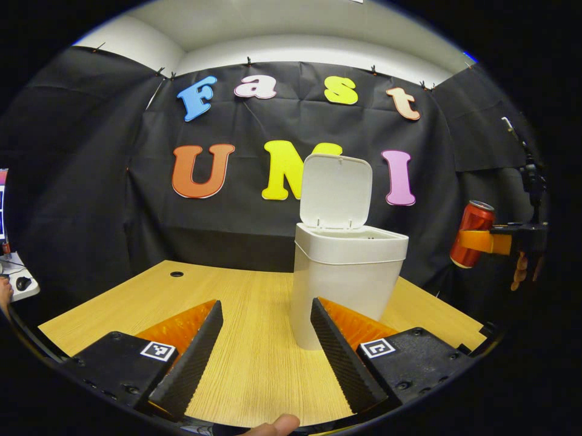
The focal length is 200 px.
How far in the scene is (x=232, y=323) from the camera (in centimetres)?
37.8

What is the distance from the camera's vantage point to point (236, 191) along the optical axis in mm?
754

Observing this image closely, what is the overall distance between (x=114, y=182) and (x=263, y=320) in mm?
889

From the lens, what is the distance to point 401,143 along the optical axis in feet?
2.514

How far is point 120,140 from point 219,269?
0.845 meters

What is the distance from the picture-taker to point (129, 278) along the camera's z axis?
26.76 inches

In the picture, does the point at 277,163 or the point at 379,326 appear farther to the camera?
the point at 277,163

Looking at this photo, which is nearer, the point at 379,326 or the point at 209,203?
the point at 379,326

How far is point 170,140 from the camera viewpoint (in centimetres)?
71.3

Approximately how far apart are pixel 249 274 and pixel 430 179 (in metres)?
0.987

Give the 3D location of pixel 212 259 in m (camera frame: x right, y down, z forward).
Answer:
(-0.326, 0.199, 0.749)

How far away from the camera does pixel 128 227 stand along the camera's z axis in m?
0.681

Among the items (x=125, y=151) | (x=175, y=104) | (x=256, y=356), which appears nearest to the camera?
(x=256, y=356)

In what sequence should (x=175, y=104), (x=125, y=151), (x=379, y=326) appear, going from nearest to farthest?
(x=379, y=326)
(x=125, y=151)
(x=175, y=104)

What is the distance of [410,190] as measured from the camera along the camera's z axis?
2.525ft

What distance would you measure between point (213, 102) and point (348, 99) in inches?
26.50

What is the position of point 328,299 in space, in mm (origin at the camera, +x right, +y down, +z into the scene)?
(63, 144, 278)

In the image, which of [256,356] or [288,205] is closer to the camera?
[256,356]

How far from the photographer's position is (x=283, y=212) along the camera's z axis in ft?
2.536

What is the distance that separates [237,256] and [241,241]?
7.3cm

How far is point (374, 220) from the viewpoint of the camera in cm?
78.1

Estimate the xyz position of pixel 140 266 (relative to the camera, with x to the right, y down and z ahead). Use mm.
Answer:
(-738, 271, 720)

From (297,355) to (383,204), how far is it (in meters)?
0.724
